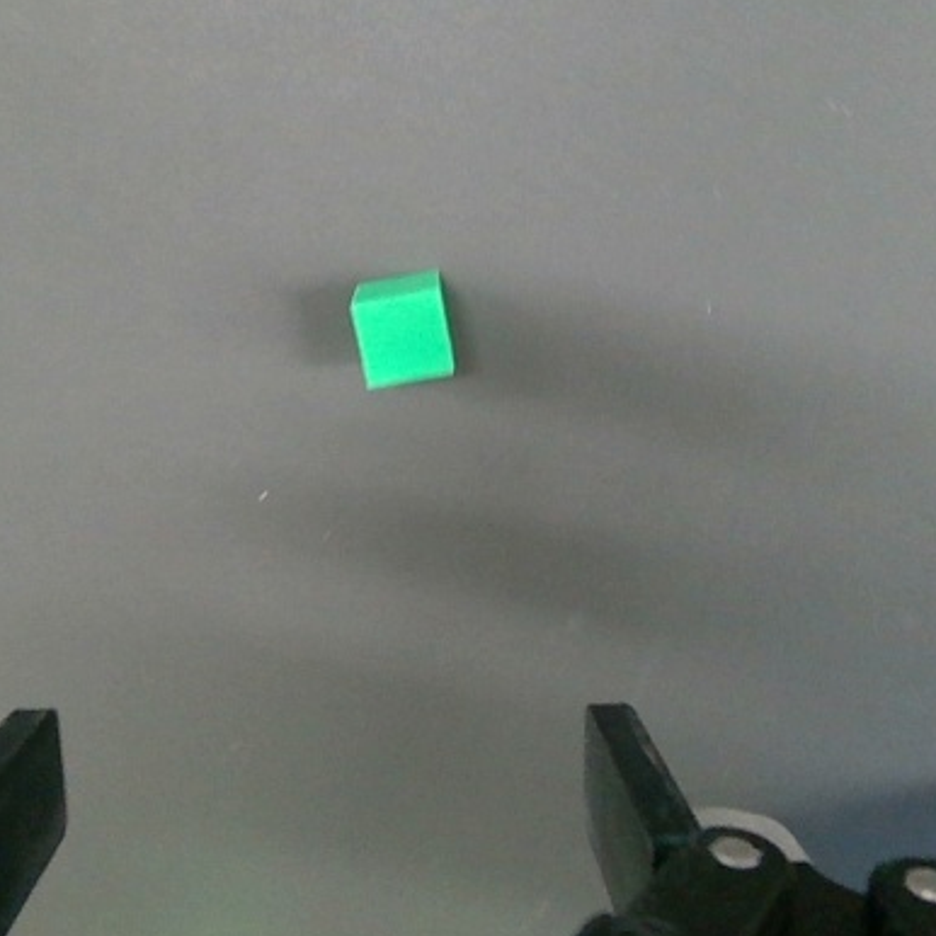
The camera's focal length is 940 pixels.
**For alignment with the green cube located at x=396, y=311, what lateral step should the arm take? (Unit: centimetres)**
right by 1.4 cm

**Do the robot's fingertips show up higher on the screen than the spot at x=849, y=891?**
yes

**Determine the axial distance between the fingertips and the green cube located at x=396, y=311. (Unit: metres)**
0.213 m

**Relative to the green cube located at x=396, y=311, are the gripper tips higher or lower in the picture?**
lower

